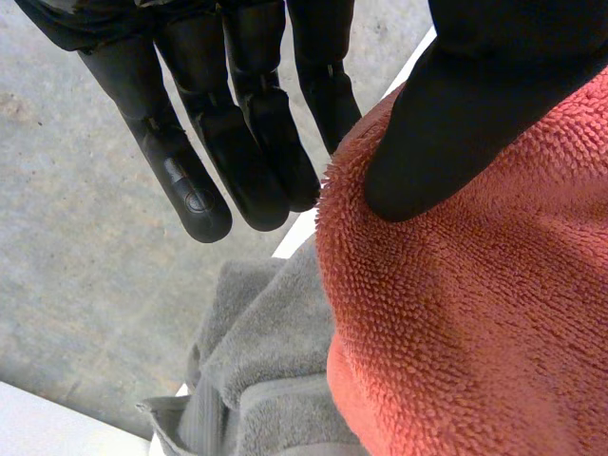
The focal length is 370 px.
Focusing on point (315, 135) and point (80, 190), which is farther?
point (315, 135)

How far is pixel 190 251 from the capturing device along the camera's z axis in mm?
583

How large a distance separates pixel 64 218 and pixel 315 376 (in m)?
0.445

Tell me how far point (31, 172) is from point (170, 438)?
15.67 inches

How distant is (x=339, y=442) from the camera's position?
21.1 centimetres

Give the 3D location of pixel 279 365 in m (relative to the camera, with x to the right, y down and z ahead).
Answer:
(-0.019, 0.100, 0.278)

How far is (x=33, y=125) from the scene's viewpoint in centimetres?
49.4

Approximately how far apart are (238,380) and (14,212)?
1.391ft

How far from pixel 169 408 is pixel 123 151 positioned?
359 millimetres

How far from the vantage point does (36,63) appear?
1.595 ft

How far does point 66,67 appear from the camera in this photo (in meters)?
0.498

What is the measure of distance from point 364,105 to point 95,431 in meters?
0.660

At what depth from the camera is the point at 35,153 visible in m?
0.498

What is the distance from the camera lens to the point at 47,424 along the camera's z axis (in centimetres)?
49.2

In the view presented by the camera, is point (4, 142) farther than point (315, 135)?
No

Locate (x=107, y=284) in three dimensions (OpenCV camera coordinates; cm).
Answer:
(-29.2, 7.9, 54.9)

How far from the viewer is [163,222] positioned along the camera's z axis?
22.23 inches

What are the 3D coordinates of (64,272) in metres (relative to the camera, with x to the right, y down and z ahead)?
(-0.344, 0.059, 0.528)

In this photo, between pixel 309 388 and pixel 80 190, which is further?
pixel 80 190

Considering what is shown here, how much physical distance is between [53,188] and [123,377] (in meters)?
0.300

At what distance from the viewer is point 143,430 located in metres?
0.586
